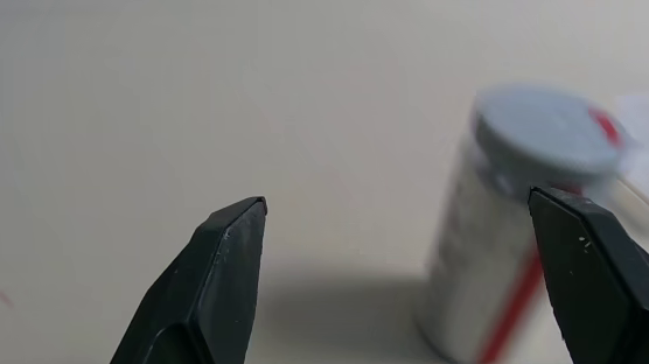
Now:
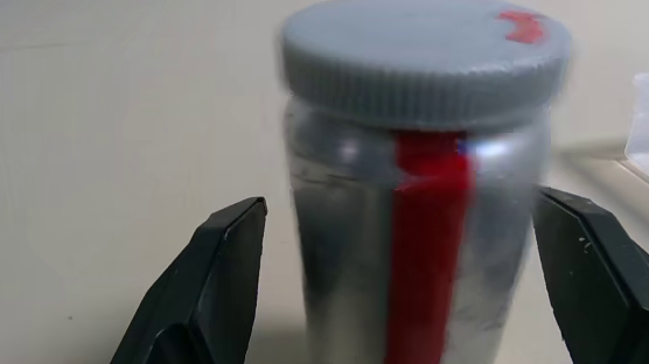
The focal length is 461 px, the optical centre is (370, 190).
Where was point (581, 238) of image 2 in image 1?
on the gripper
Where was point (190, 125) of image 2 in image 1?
[248, 104]
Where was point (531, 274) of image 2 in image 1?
hidden
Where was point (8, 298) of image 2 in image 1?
[161, 254]
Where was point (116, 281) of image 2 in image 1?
hidden
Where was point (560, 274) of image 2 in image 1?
on the gripper
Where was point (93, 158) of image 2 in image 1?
[175, 133]
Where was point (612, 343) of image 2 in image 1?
on the gripper
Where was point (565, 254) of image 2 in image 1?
on the gripper
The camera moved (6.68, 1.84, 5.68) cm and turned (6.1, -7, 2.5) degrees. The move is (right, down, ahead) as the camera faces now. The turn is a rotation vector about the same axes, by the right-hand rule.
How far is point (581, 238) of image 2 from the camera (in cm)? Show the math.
Same point in image 1: it moves with the camera, so can't triangulate
Depth by eye ≈ 9.7 cm
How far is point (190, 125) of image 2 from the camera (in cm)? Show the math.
Same point in image 1: (248, 104)
Lens distortion: small
With the camera's turn undone = (248, 104) rotated by (-6.1, 7, -2.5) degrees = (305, 159)
Disparity in x = 305 − 190 = 115 px
Pixels from centre = 305 − 370 = -65 px
Depth = (focal length × move right − pixels from centre × move ahead) ÷ disparity = (461 × 6.68 − (-65) × 5.68) ÷ 115 = (3079.48 − (-369.2)) ÷ 115 = 3448.68 ÷ 115 = 30.0 cm
